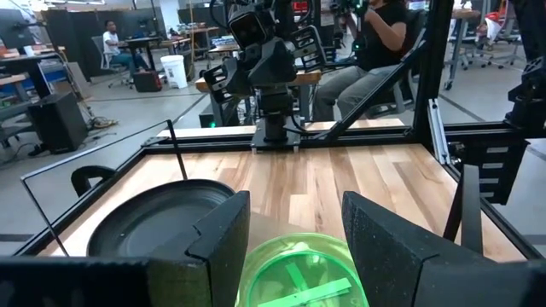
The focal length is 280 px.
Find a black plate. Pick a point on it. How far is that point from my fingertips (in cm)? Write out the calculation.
Where the fingertips would meet: pixel (300, 204), depth ~ 11.0 cm
Black plate: pixel (158, 216), depth ~ 44.0 cm
Forward = object depth - fingertip depth = 44.0 - 11.0 = 33.0 cm
Right of the fingertips ~ -19.7 cm
Down from the fingertips ~ 7.7 cm
Total distance = sqrt(forward**2 + right**2 + down**2) = sqrt(33.0**2 + (-19.7)**2 + 7.7**2) = 39.2 cm
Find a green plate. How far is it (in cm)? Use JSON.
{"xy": [299, 269], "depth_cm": 32.8}
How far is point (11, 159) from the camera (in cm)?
330.3
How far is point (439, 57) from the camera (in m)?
0.626
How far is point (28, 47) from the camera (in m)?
3.466
